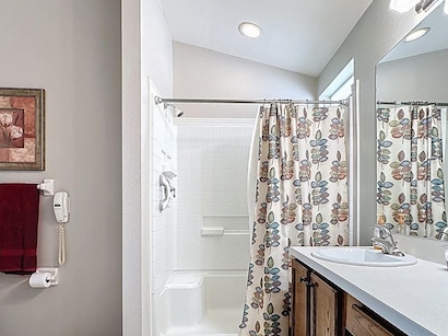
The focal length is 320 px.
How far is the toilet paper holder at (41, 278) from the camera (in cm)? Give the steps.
Opposite edges: (28, 278), (59, 278)
True size ≈ 22.2 cm
Size in pixels = 59 - 28 = 31 px
Distance from the camera = focal length × true size / size in pixels = 320 × 22.2 / 31 = 229.2 cm
